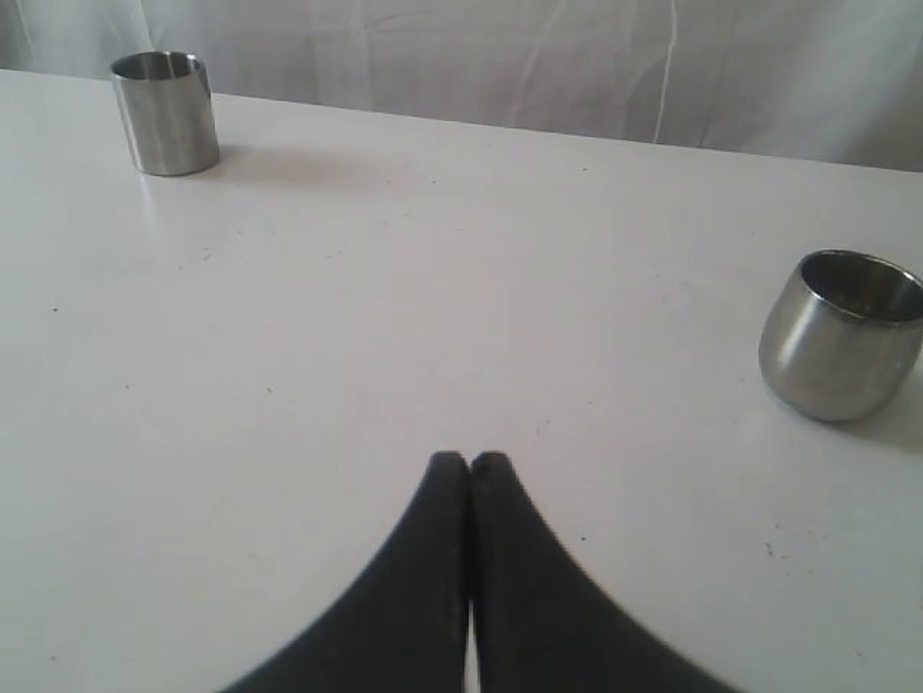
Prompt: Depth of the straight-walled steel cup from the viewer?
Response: The depth is 0.567 m.

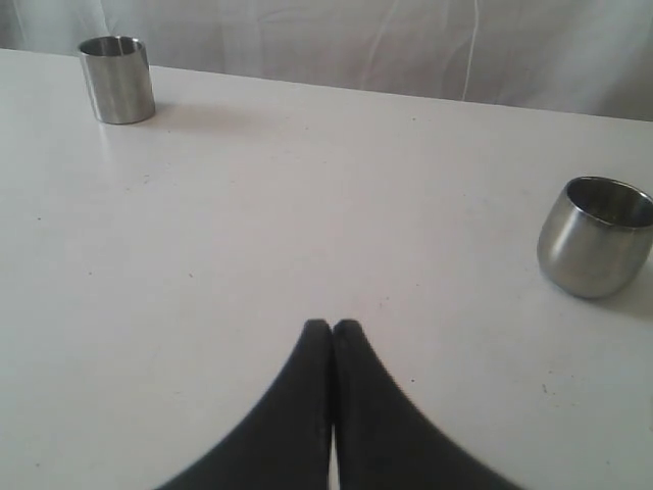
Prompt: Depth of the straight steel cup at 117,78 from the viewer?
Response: The depth is 0.567 m.

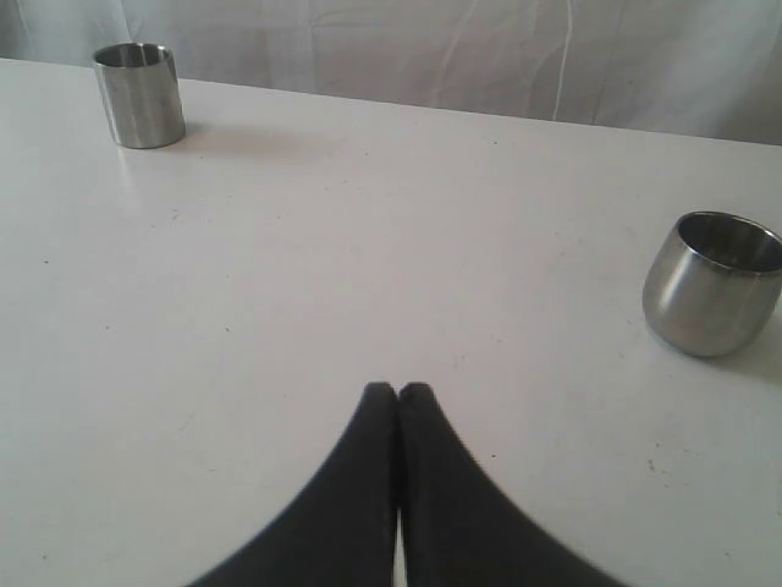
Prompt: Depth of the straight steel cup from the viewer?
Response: The depth is 0.568 m.

